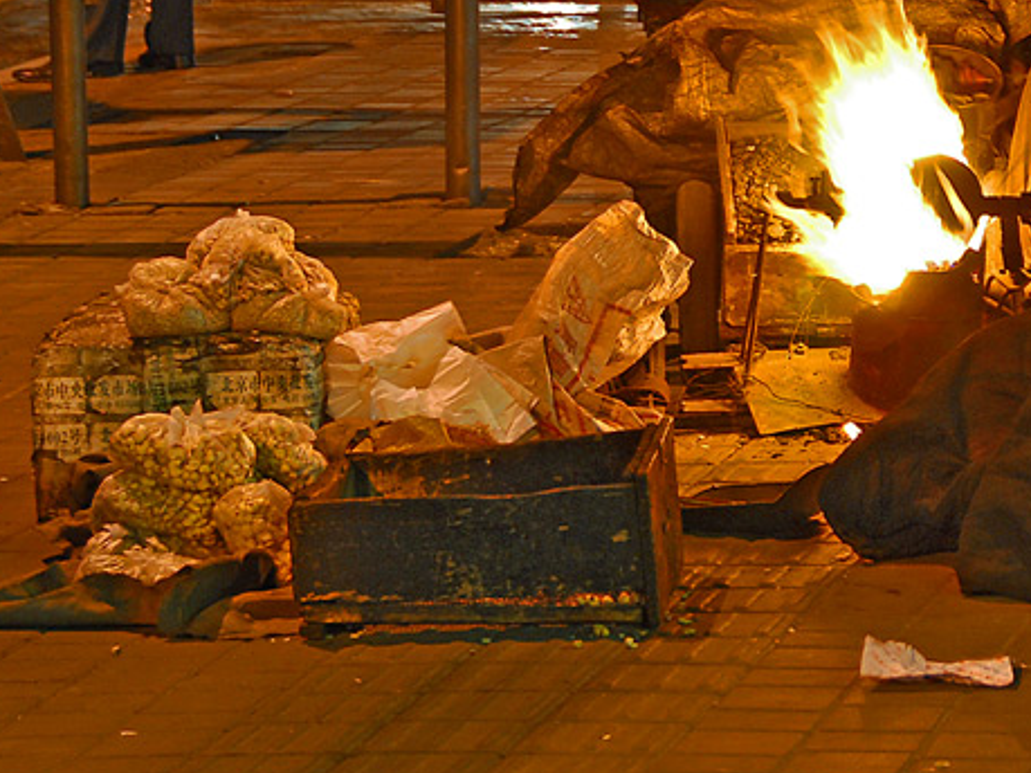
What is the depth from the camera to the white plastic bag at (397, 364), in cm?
574.2
